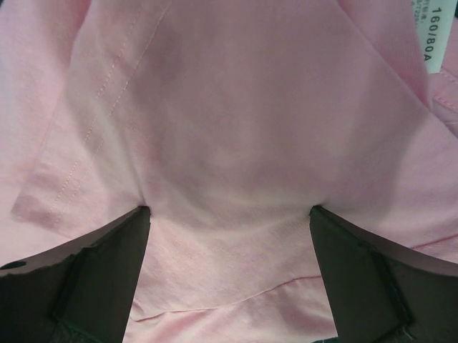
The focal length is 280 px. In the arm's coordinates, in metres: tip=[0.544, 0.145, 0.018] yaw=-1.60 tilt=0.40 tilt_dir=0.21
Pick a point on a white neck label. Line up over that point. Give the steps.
White neck label: pixel (432, 35)
Spot straight below the gripper: (228, 211)
Offset right in the image ≈ 0.073 m
Offset up in the image ≈ 0.083 m
Image right, in the arm's axes = (cos(yaw), sin(yaw)) = (cos(-1.60), sin(-1.60)) = (-0.029, -1.000)
Image up, in the arm's axes = (-sin(yaw), cos(yaw)) = (1.000, -0.029)
Move = offset right × image right + offset up × image up = 0.073 × (-0.029, -1.000) + 0.083 × (1.000, -0.029) = (0.081, -0.075) m
Goal = tip + move = (0.544, 0.145) + (0.081, -0.075) = (0.625, 0.070) m
Length of the move = √(0.081² + (-0.075)²) = 0.110 m
Lined up already (within 0.02 m)? 0.110 ≥ 0.02, so no
